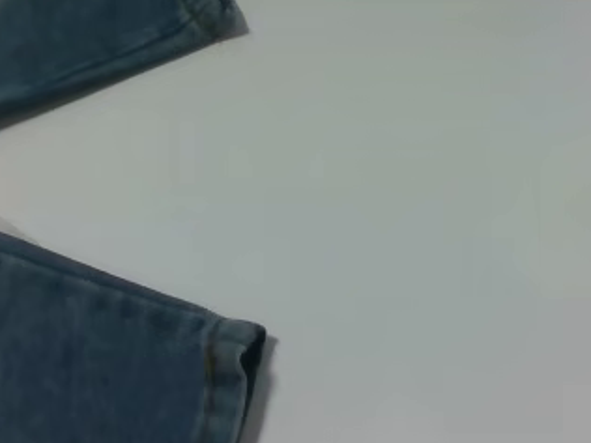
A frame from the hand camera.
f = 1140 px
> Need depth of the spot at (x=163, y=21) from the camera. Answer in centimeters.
55.3 cm, roughly.
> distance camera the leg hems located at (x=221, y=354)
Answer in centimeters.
I'd say 42.6 cm.
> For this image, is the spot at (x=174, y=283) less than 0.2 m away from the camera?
No
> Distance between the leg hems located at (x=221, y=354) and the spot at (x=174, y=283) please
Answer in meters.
I'd say 0.046 m.
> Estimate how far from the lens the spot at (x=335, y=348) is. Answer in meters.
0.439 m.
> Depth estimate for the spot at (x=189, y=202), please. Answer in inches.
Approximately 19.1 in.
